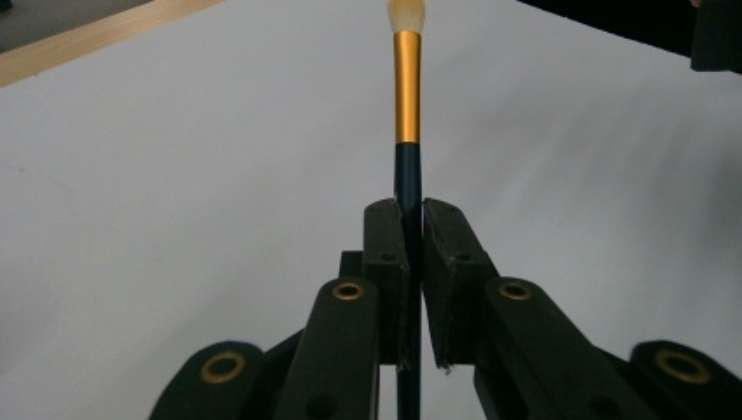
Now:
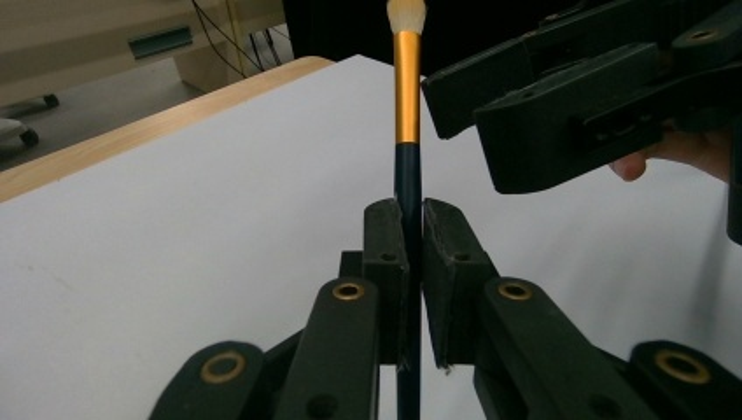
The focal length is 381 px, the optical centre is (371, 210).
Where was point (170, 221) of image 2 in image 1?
[173, 123]
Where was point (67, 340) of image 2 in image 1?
[78, 244]
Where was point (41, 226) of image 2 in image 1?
[25, 126]
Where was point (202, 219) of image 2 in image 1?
[209, 121]
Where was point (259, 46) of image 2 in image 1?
out of view
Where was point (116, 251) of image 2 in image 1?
[117, 153]
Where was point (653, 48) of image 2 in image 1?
moved
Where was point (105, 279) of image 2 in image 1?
[110, 182]
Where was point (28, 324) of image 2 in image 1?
[32, 228]
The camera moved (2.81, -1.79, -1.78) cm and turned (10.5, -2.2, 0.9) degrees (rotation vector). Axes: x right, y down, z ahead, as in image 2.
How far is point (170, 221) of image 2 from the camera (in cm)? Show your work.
Match in image 1: (173, 123)
Lens distortion: small
With the camera's turn undone = (173, 123) rotated by (-10.5, 2.2, -0.9) degrees = (195, 198)
Parallax in x = 195 - 170 = 25 px
Pixels from centre = 195 - 371 = -176 px
Depth = (focal length · move right - pixels from centre · move ahead) / parallax = (381 · 2.81 - (-176) · (-1.78)) / 25 = (1070.61 - 313.28) / 25 = 757.33 / 25 = 30.3 cm
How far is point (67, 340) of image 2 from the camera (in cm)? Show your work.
Match in image 1: (78, 244)
Lens distortion: small
With the camera's turn undone = (78, 244) rotated by (-10.5, 2.2, -0.9) degrees = (92, 319)
Parallax in x = 92 - 67 = 25 px
Pixels from centre = 92 - 371 = -279 px
Depth = (focal length · move right - pixels from centre · move ahead) / parallax = (381 · 2.81 - (-279) · (-1.78)) / 25 = (1070.61 - 496.62) / 25 = 573.99 / 25 = 23.0 cm
